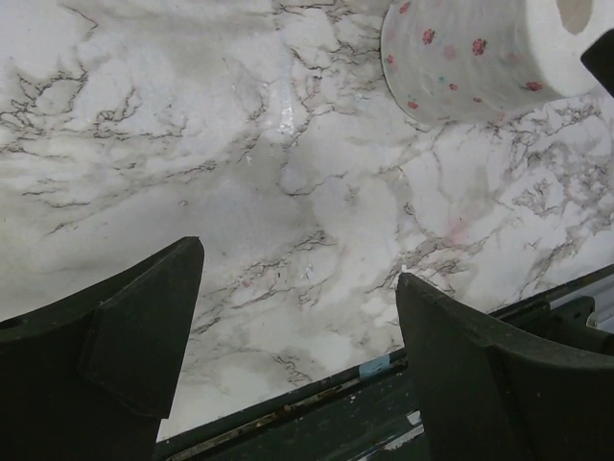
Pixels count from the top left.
Find the depth of the point at (258, 130). In cm, please.
=> 25.1
Camera distance of the point at (41, 419)? In cm, please.
=> 6.3
How far back from the lens is the point at (485, 277)? In cm, please.
=> 38.5
For the point at (345, 377) and the point at (11, 262), how much farther from the camera is the first? In cm, please.
=> 11.9
distance camera the point at (569, 227)
In cm, please.
=> 45.7
